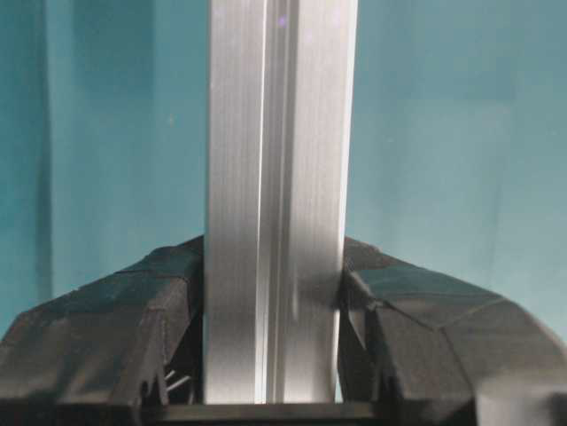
Query: Find the distance between pixel (182, 67) and the camera. (Unit: centimeters) Format: JSON
Result: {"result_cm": 41.3}
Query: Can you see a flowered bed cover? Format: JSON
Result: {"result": false}
Query: In this picture, how far from the camera is the rail at (283, 133), in centimeters? Format: JSON
Result: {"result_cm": 11.5}
